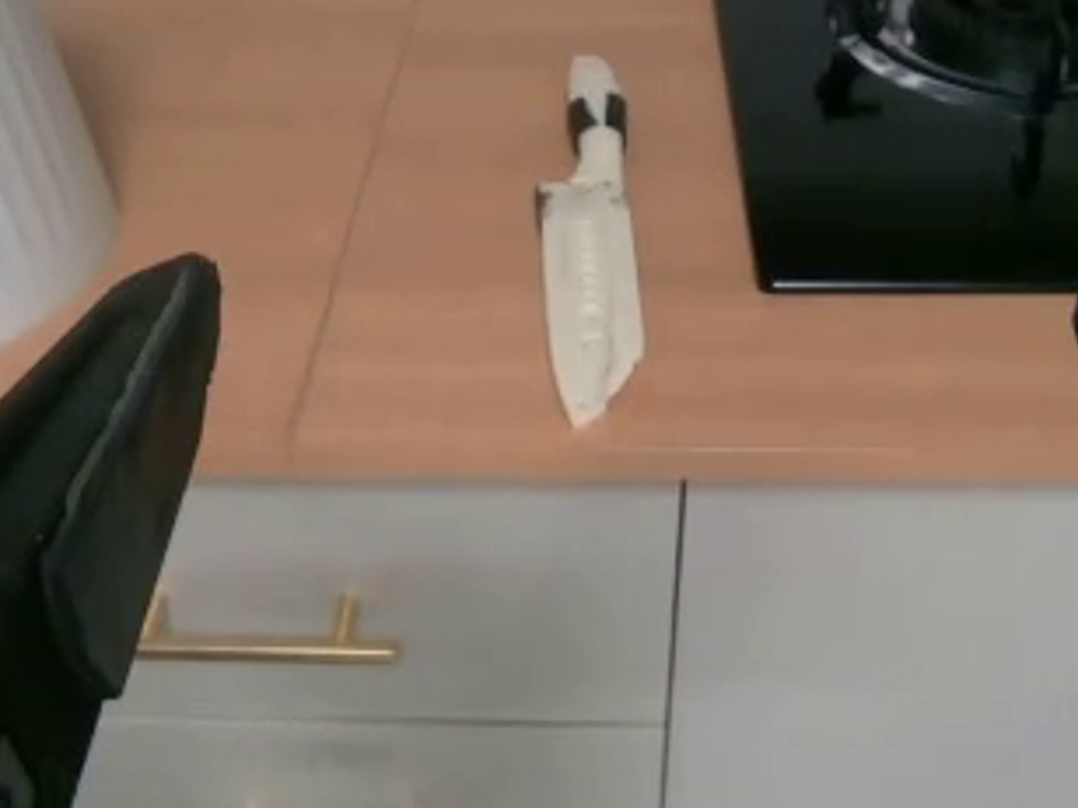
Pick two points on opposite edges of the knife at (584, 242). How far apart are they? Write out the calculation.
Actual size ~ 4.2 cm
Edges: (542, 246), (636, 238)
Apparent size = sqrt((636 - 542)**2 + (246 - 238)**2) = 94 px
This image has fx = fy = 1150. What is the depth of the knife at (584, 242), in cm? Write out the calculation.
Depth = focal length * actual size / apparent size = 1150 * 4.2 / 94 = 51.4 cm
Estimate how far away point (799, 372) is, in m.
0.460
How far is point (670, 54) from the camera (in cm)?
64.2
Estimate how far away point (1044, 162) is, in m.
0.554
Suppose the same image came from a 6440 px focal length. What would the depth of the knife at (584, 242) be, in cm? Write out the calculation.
Depth = focal length * actual size / apparent size = 6440 * 4.2 / 94 = 287.7 cm
